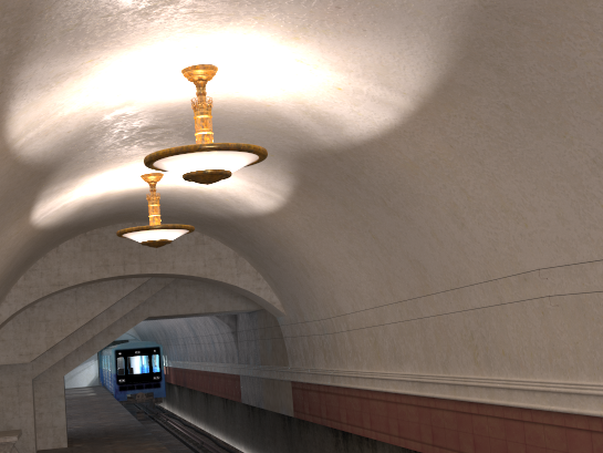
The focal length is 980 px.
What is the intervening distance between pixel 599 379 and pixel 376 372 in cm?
566

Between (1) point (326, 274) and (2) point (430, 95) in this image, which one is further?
(1) point (326, 274)

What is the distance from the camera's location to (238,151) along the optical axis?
25.0 feet

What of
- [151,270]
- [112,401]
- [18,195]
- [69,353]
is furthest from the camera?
[112,401]

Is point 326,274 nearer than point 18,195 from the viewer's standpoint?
No

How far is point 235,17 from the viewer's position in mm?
6843

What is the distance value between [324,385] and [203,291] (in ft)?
15.4

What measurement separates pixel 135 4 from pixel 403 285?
6.09 m

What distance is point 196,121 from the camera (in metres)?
7.95

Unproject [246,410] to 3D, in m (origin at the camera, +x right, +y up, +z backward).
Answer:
(-1.36, -4.50, -23.97)

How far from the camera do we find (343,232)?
12.1 metres

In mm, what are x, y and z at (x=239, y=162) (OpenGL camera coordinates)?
(-496, 512, -7820)

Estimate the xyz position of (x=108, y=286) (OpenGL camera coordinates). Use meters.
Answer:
(-3.54, -1.10, -17.92)

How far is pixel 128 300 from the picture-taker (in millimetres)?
18702

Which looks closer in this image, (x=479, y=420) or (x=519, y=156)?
(x=519, y=156)

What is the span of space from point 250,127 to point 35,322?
29.7 ft

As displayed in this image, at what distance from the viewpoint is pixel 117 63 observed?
7303 mm

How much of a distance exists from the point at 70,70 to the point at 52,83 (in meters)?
0.19

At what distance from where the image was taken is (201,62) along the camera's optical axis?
785 centimetres

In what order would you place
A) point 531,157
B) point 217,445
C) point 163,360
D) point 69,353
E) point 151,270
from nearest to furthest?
point 531,157
point 151,270
point 69,353
point 217,445
point 163,360

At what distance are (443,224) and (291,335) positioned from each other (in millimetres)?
8711

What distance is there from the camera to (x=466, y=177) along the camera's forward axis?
8.43 meters

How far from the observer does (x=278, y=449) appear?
67.1ft
